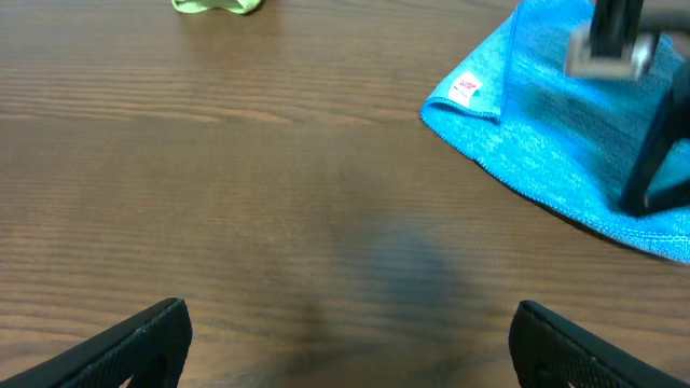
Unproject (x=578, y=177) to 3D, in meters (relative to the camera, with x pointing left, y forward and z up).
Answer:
(-0.176, 0.266, 0.013)

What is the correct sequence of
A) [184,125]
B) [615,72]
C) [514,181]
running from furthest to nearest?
[184,125]
[514,181]
[615,72]

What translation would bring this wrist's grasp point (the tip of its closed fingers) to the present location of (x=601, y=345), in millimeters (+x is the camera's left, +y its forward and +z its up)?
(-51, -27, 4)

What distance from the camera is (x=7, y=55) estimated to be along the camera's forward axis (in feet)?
1.156

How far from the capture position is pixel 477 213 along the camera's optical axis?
251 millimetres

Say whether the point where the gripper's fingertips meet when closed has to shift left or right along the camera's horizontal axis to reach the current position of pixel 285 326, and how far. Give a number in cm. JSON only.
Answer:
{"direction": "left", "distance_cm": 3.5}

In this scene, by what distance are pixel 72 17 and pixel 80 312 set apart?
14.73 inches

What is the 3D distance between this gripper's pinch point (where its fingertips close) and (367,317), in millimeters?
118

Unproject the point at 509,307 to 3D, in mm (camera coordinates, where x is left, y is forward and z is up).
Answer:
(-98, 211, -69)

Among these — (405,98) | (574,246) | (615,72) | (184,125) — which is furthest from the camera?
(405,98)

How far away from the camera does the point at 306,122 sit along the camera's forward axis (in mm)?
304

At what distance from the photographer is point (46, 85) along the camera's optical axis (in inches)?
12.81

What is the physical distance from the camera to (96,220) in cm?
24.0

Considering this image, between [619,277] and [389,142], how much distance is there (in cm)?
18.4

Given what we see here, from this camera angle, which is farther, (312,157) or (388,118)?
(388,118)

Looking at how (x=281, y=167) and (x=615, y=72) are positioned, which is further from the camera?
(x=281, y=167)

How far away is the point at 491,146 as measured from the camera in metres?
0.285

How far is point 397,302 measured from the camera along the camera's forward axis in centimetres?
21.1

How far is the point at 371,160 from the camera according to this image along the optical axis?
0.279 m

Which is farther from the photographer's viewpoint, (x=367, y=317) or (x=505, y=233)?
(x=505, y=233)

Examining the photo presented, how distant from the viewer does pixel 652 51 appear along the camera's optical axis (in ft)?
0.597

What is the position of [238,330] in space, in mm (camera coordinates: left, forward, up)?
(62, 200, -78)

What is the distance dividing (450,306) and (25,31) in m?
0.510

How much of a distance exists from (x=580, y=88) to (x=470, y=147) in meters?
0.123

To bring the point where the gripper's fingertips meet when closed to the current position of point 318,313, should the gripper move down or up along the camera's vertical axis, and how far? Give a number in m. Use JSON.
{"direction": "down", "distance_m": 0.036}

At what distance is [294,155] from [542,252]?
0.193 metres

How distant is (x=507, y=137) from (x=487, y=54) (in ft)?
0.316
